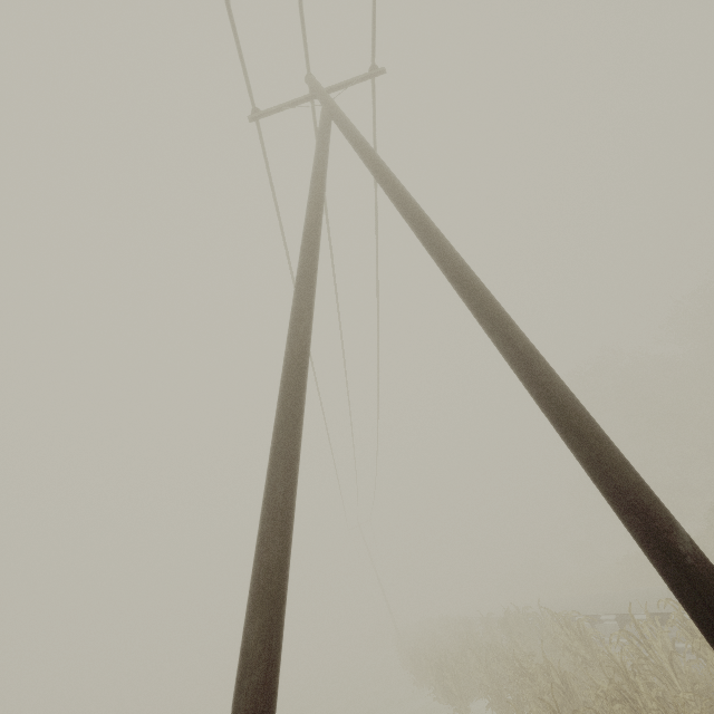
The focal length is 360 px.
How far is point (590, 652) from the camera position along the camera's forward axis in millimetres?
9438

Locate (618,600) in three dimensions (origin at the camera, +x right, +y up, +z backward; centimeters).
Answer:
(1414, -1318, -1930)

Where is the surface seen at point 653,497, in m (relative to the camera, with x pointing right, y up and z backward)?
(1.84, -0.87, -2.22)

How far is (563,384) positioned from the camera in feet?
8.98

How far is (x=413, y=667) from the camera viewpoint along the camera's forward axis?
65.0 ft

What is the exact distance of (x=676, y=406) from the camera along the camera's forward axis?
32094 millimetres

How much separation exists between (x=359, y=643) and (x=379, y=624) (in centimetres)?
609

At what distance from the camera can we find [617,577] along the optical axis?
89.1 ft

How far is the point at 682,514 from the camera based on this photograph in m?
30.3

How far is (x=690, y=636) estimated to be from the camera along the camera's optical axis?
7492mm

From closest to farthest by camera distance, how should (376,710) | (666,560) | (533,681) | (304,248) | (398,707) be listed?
(666,560), (304,248), (533,681), (398,707), (376,710)

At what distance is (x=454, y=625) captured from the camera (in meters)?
25.1

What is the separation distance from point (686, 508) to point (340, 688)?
3233cm

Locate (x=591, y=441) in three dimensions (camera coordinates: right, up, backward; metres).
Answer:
(1.62, -0.58, -2.46)

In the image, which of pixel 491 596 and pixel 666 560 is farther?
pixel 491 596

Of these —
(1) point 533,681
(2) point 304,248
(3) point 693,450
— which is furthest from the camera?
(3) point 693,450

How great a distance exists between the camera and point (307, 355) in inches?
136

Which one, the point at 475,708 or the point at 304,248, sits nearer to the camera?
the point at 304,248

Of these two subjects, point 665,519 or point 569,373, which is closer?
point 665,519
